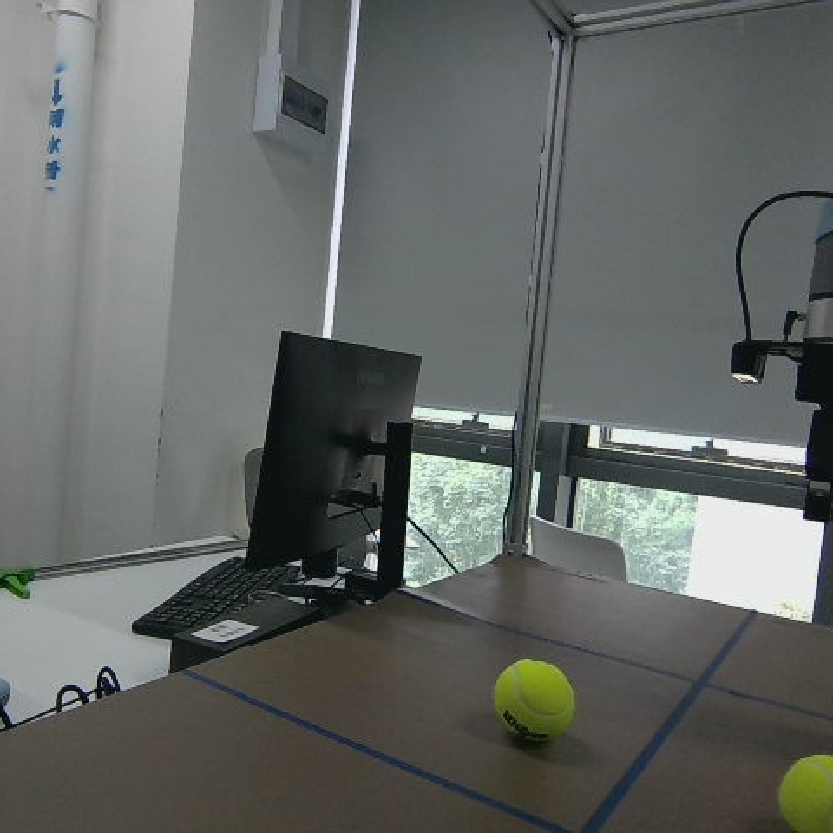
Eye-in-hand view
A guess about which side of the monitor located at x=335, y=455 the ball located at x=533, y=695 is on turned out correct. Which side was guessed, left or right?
right

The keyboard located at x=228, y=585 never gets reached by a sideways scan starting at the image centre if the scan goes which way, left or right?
right

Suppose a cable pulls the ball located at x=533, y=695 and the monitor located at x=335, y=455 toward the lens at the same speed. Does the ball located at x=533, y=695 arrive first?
yes

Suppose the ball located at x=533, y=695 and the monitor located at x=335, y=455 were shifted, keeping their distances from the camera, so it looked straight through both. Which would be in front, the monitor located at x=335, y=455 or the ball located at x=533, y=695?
the ball

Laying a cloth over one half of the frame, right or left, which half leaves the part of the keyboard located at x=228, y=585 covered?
left

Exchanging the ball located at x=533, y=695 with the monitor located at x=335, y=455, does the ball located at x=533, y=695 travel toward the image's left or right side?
left

